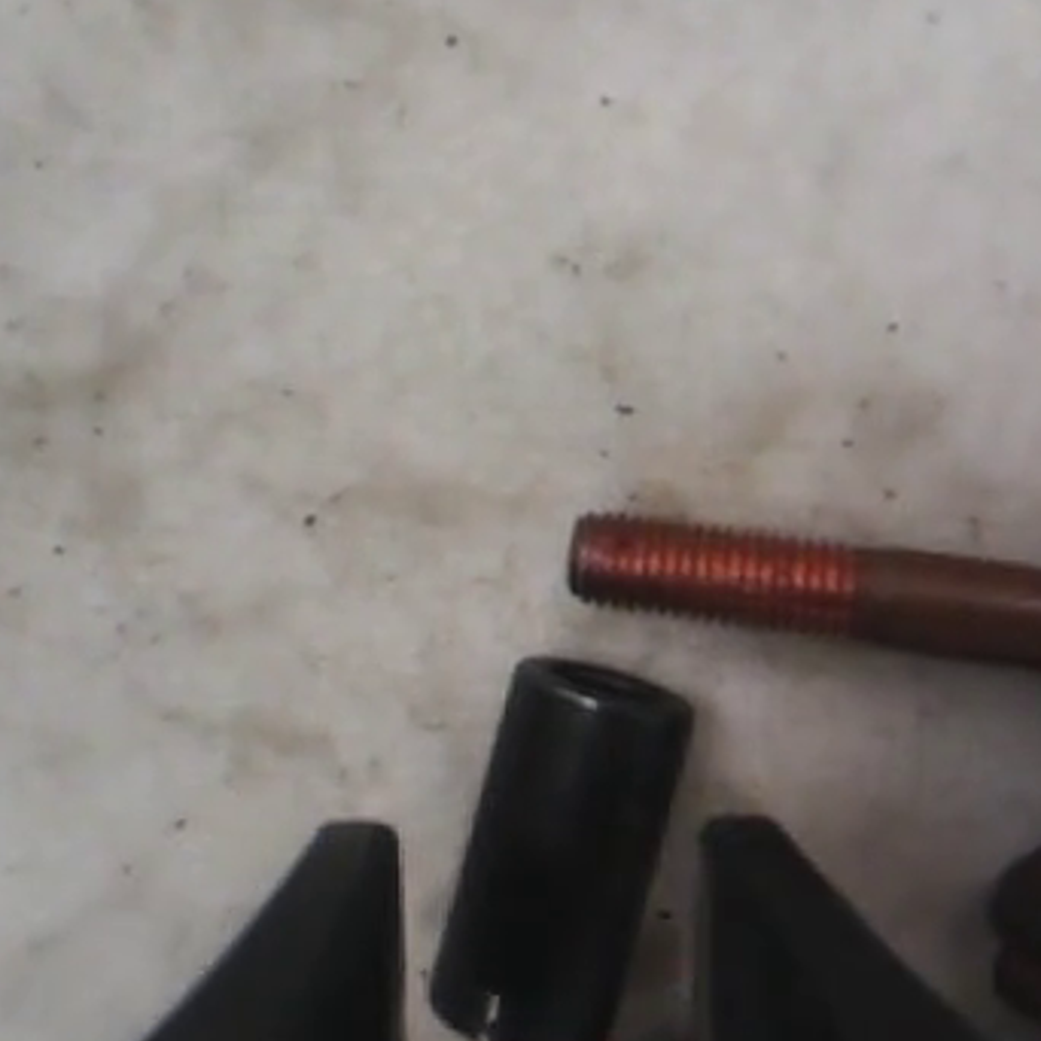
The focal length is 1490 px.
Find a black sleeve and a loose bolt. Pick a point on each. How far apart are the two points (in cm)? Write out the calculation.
Black sleeve: at (579, 765), depth ≈ 13.3 cm
Loose bolt: at (1005, 616), depth ≈ 13.4 cm
Difference in the image plane ≈ 4.0 cm
Depth difference = 13.4 − 13.3 = 0.1 cm
Straight-line distance = √(difference in the image plane² + depth difference²) = √(4.0² + 0.1²) = 4.0 cm
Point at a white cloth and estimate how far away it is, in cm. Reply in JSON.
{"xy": [28, 305], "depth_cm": 15.0}
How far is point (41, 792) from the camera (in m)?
0.152
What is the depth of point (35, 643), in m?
0.152
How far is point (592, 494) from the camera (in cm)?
14.6
